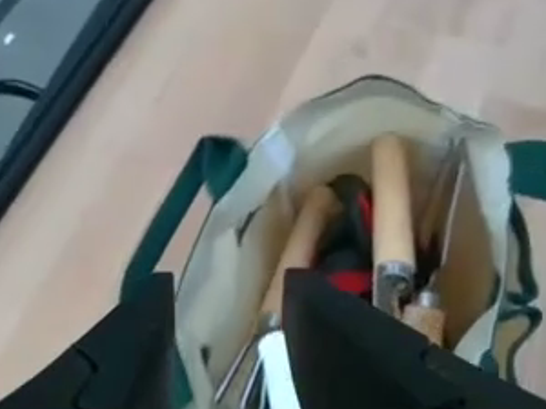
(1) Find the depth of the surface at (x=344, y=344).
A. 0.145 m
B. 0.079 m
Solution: B
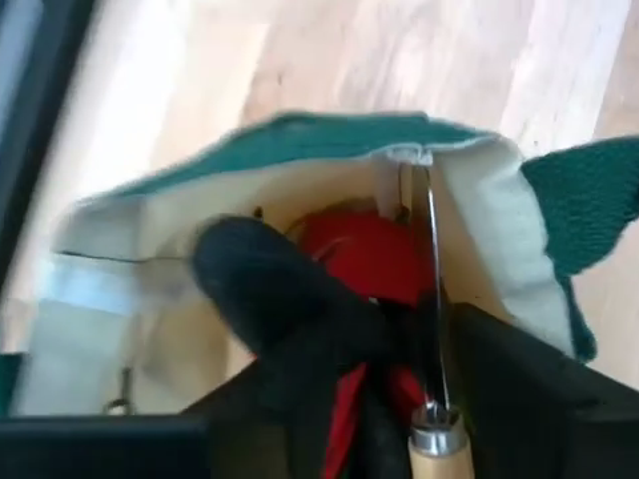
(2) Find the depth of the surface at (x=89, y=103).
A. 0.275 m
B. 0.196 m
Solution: A
